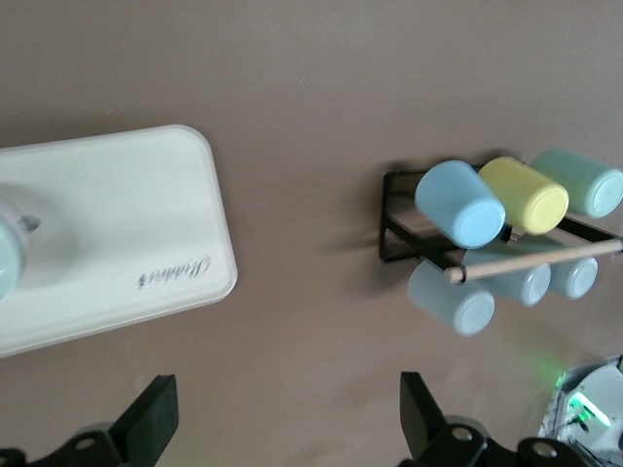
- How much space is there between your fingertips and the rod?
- 335mm.
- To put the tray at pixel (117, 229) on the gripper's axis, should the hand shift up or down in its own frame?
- Up.
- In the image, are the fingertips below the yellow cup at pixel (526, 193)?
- Yes.
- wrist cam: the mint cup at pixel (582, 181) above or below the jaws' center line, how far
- Up by 103mm.
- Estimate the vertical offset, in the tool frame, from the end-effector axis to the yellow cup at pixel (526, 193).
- Up by 89mm.
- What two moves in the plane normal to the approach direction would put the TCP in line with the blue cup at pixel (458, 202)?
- Right by 156mm, up by 78mm.
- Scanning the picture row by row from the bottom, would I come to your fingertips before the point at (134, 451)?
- No.
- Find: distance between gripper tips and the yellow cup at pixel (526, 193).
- 352mm.
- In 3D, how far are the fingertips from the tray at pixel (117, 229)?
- 343mm.
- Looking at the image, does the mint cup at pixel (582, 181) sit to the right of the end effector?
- Yes.
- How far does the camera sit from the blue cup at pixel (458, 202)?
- 383mm.
